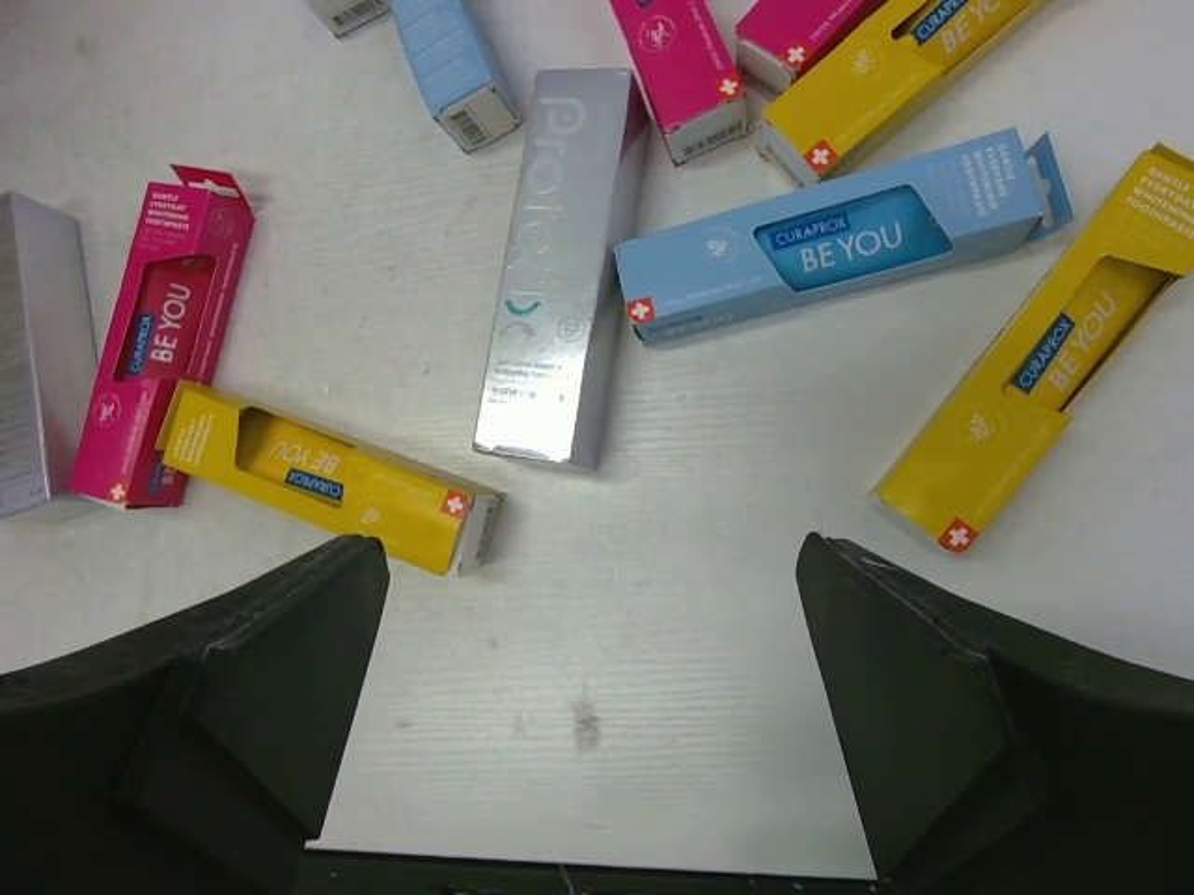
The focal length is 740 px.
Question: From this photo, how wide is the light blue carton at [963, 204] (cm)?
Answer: approximately 4.4 centimetres

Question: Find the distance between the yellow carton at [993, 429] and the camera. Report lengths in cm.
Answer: approximately 25.5 centimetres

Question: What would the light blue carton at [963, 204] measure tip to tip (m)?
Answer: approximately 0.171 metres

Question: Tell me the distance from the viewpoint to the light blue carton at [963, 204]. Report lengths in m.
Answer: approximately 0.270 metres

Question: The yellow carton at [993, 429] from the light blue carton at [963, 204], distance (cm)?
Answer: approximately 8.5 centimetres

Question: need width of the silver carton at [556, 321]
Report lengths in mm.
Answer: approximately 46 millimetres

